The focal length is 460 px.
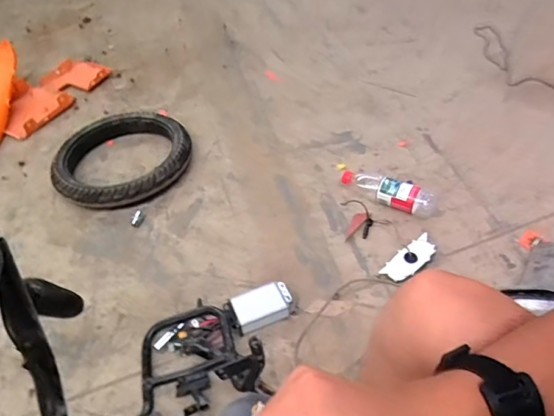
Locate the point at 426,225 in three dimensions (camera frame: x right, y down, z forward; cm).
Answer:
(33.7, 4.0, 103.0)

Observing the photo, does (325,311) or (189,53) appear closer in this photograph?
(325,311)

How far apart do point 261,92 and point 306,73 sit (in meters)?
0.175

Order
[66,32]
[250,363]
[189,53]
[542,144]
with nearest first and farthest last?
[250,363] → [542,144] → [189,53] → [66,32]

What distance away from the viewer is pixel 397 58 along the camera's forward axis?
5.171 ft

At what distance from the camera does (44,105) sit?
58.32 inches

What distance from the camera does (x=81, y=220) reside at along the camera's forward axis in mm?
1132

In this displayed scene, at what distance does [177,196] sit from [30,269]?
14.60 inches

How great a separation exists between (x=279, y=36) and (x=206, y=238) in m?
0.991

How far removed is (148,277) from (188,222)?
0.550 feet

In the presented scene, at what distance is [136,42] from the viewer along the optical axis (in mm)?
1760

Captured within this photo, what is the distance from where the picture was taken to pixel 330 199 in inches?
44.14

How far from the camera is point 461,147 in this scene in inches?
47.25

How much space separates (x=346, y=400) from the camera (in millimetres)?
250

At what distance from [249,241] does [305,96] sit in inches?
24.93

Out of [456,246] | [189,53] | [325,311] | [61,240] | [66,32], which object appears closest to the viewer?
[325,311]

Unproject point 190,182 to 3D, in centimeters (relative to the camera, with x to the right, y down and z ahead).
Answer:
(-22.5, -6.6, 119.3)

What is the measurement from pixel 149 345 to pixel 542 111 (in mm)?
1215

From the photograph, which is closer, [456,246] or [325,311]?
[325,311]

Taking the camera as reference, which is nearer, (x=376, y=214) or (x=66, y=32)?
(x=376, y=214)

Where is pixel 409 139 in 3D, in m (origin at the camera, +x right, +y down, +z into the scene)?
(0.365, -0.189, 1.265)

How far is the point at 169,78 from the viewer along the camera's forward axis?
5.202 feet

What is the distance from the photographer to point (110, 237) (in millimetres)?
1076
